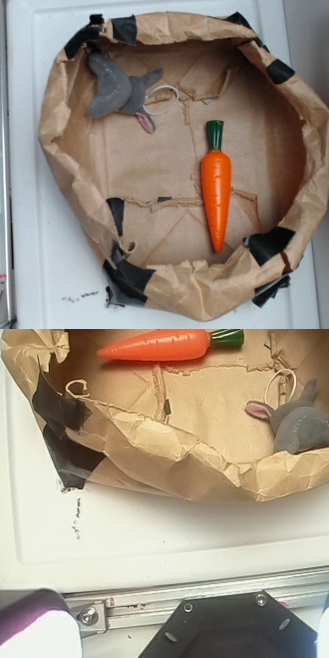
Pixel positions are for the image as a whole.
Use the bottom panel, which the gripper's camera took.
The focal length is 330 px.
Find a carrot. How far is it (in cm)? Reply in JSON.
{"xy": [164, 342], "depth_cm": 28.4}
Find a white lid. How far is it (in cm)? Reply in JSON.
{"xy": [215, 538], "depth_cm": 29.6}
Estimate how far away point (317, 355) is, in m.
0.298
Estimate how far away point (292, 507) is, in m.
0.300
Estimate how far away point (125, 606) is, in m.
0.289
